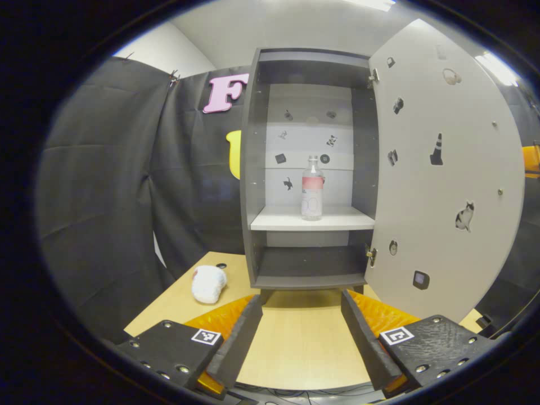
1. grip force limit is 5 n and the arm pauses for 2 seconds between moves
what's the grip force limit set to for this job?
the grip force limit is 5 n.
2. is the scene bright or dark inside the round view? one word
bright
3. Checking: how far is pixel (291, 187) from my camera right now?
75.0 centimetres.
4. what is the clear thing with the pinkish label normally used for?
holding drinks
5. Please tell me the depth of the shelf at (310, 220) as seen from the camera.
52.0 centimetres.
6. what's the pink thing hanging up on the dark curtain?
a letter f
